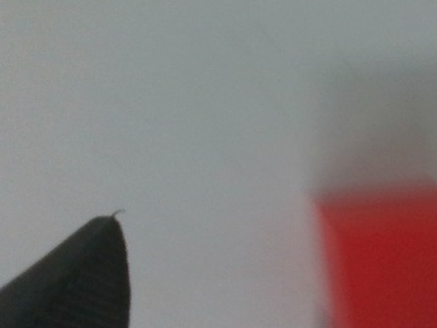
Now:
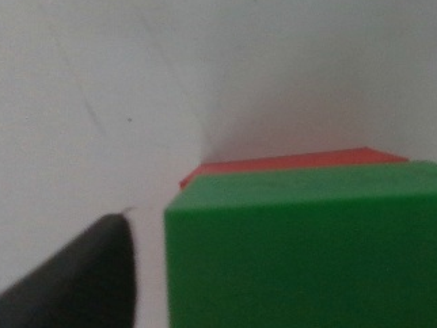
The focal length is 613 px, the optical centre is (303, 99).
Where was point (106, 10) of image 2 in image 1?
[269, 92]
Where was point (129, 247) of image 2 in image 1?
on the gripper
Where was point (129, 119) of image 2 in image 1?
[283, 172]
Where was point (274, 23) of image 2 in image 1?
[391, 104]
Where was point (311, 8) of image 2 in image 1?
[419, 93]
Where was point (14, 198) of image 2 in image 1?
[198, 228]
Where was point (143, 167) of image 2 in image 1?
[291, 207]
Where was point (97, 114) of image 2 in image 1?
[260, 168]
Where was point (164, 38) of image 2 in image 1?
[310, 113]
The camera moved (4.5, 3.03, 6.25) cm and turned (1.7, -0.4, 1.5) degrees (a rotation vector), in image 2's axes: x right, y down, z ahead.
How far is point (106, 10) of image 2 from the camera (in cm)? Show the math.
Same point in image 1: (269, 92)
Lens distortion: small
Without the rotation = (269, 92) rotated by (-1.7, 0.4, -1.5) degrees = (273, 111)
Disparity in x = 273 − 106 = 167 px
Pixels from centre = 273 − 303 = -30 px
Depth = (focal length × move right − pixels from centre × move ahead) ÷ disparity = (613 × 4.5 − (-30) × 6.25) ÷ 167 = (2758.5 − (-187.5)) ÷ 167 = 2946 ÷ 167 = 17.6 cm
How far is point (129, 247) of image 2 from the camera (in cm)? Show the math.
Same point in image 1: it moves with the camera, so can't triangulate
Depth by eye ≈ 11.4 cm
